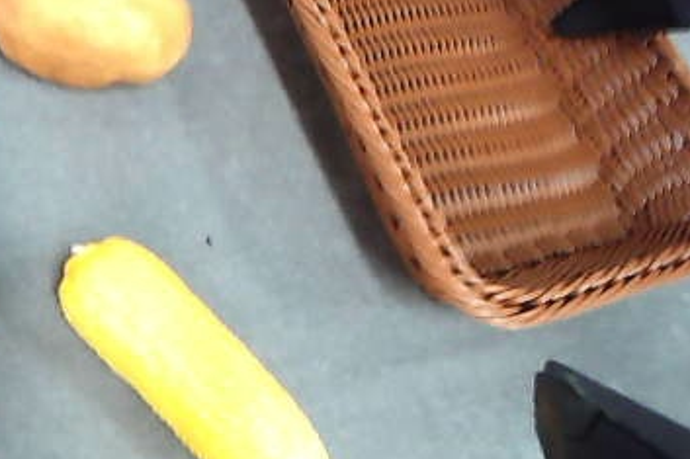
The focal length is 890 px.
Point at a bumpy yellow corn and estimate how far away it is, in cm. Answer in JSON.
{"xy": [128, 303], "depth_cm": 32.8}
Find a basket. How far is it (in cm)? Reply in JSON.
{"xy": [552, 176], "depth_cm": 46.5}
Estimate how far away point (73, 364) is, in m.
0.352
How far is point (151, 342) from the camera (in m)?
0.325
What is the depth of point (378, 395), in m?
0.384
